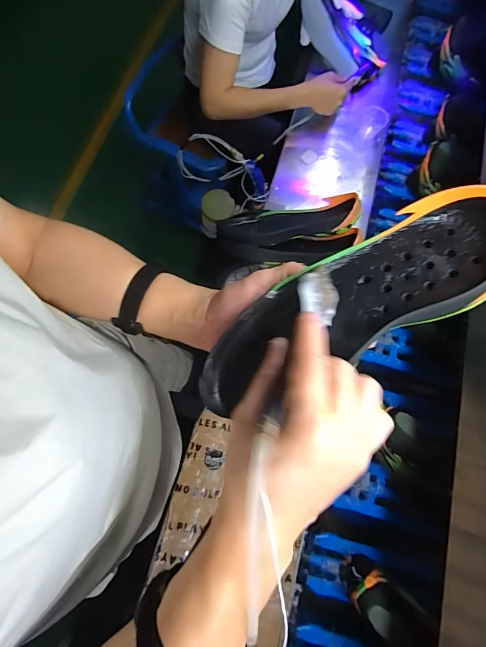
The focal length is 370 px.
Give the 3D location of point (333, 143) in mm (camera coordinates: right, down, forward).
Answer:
(223, -458, 895)

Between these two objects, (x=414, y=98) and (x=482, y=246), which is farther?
(x=414, y=98)

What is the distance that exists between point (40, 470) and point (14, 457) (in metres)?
0.023

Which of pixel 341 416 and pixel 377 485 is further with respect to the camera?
pixel 377 485

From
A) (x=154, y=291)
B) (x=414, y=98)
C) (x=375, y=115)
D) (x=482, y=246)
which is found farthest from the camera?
(x=414, y=98)

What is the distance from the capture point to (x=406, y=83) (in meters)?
1.024

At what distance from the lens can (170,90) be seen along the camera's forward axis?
1.359 meters

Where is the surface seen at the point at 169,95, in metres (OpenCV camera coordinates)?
(-0.295, -0.905, 1.361)

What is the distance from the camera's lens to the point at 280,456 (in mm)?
217

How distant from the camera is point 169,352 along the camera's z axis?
80.5cm

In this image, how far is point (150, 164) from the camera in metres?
1.462

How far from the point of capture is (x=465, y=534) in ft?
2.463

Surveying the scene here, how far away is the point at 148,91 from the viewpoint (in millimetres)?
1364

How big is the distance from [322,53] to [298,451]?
3.341 feet

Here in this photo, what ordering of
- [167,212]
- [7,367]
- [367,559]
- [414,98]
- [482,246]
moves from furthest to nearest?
1. [167,212]
2. [414,98]
3. [367,559]
4. [482,246]
5. [7,367]

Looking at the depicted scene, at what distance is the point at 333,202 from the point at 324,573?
2.289ft

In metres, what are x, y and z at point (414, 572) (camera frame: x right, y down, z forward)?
(0.336, 0.485, 0.787)

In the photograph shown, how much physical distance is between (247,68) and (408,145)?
0.478 metres

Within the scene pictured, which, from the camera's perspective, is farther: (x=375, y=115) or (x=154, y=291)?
(x=375, y=115)

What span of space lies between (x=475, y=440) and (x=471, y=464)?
0.045 metres

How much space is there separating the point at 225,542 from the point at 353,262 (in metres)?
0.229

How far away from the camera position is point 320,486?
0.740ft

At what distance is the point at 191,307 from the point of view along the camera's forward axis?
37.4 cm
